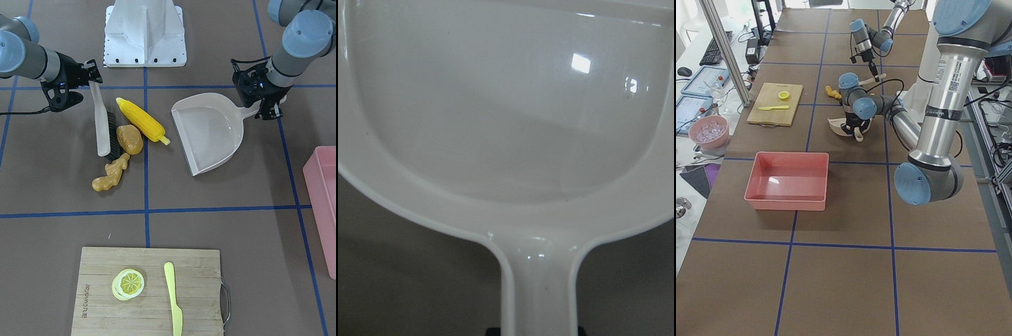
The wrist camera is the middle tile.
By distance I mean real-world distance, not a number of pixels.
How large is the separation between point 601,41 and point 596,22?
0.042 feet

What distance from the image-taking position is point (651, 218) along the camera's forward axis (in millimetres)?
161

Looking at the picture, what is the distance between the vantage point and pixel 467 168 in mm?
189

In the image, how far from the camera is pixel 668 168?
18.5 centimetres

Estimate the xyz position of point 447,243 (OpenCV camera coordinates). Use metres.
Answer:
(-0.038, 0.049, 0.210)

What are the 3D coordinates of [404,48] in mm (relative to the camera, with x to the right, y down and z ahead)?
(-59, -70, 192)

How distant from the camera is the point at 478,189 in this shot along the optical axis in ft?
0.612

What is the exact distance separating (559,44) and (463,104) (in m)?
0.072

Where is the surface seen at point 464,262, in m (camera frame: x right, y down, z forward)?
(-0.027, 0.062, 0.212)

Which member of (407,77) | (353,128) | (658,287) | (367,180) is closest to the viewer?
(367,180)

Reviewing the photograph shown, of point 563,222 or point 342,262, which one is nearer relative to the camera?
point 563,222

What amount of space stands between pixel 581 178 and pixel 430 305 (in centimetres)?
12.6

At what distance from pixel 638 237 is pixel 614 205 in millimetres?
71

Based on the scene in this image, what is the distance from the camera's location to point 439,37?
19.5cm

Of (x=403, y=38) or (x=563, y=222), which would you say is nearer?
(x=563, y=222)

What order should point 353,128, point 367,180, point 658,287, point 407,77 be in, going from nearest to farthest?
point 367,180
point 353,128
point 407,77
point 658,287

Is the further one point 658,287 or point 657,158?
point 658,287

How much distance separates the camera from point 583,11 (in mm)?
206

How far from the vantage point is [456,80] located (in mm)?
196

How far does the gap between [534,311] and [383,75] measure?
14.9cm

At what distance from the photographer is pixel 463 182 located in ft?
0.611

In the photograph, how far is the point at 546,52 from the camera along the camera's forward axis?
0.203 m

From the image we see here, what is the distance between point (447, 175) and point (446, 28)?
0.290ft
